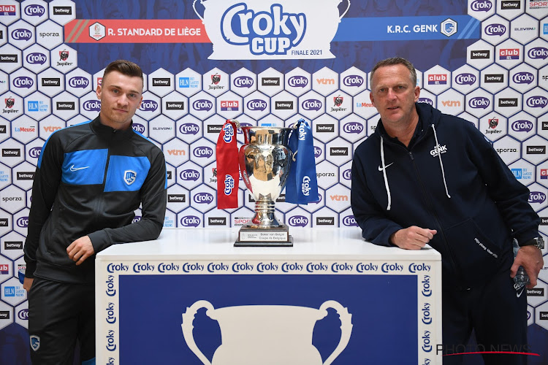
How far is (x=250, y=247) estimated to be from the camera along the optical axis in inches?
66.7

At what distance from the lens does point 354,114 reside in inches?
87.9

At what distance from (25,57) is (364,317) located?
215 centimetres

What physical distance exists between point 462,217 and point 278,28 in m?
1.32

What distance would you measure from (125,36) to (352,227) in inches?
62.5

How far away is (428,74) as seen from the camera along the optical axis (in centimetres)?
220

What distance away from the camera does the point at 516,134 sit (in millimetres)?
2203

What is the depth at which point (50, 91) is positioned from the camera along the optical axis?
223 centimetres

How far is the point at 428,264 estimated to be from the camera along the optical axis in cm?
154

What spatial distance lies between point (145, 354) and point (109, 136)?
940mm

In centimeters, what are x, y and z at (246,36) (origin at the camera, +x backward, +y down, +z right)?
(-221, -78, -15)

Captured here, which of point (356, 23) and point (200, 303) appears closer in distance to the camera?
point (200, 303)

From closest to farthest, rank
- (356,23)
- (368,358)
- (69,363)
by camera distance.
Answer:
(368,358)
(69,363)
(356,23)

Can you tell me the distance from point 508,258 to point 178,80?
1798 mm

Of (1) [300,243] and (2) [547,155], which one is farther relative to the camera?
(2) [547,155]

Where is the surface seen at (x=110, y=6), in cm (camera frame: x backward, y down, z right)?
(-221, -94, -87)

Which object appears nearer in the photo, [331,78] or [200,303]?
[200,303]

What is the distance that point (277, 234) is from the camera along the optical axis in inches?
67.2

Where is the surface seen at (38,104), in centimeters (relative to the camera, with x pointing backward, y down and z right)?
(-223, -42, -126)

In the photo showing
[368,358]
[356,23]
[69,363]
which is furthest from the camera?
[356,23]

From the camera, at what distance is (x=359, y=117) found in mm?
2234

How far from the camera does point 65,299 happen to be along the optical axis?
5.79 feet

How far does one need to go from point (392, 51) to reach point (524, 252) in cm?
116
